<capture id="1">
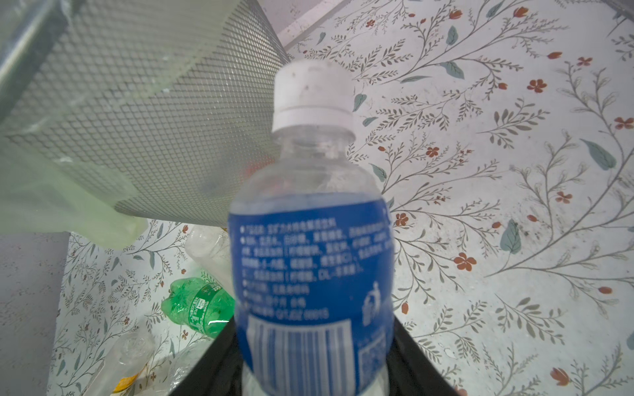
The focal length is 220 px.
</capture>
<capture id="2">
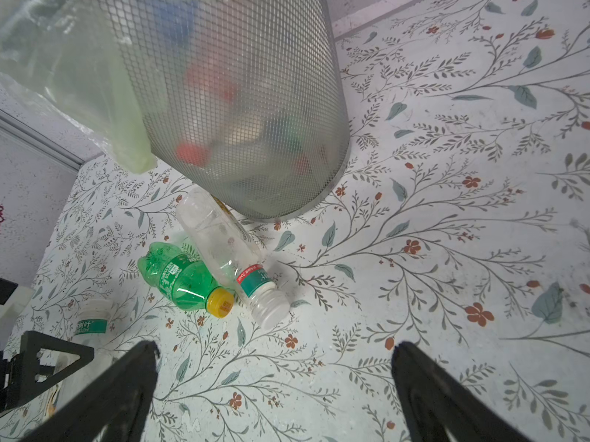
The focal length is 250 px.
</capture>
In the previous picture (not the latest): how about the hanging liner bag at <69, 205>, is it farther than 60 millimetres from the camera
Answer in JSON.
{"answer": true}
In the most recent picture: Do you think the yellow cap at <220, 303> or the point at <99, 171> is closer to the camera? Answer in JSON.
{"answer": "yellow cap at <220, 303>"}
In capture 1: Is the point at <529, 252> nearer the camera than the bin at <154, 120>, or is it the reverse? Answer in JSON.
{"answer": "bin at <154, 120>"}
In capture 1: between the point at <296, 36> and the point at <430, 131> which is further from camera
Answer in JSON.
{"answer": "point at <296, 36>"}
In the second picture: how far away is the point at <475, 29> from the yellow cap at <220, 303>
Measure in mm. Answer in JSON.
{"answer_mm": 479}
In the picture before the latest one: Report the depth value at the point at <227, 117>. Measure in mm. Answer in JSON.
{"answer_mm": 155}
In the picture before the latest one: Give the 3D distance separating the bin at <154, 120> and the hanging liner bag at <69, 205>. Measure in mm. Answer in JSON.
{"answer_mm": 68}
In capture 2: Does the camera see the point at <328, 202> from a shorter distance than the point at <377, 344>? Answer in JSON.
{"answer": false}
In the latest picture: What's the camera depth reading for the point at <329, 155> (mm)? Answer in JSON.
{"answer_mm": 293}
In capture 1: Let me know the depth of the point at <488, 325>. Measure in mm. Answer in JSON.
{"answer_mm": 217}
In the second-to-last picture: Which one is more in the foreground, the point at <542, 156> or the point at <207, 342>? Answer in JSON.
{"answer": "point at <542, 156>"}
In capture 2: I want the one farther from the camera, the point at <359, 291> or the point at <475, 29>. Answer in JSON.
{"answer": "point at <475, 29>"}
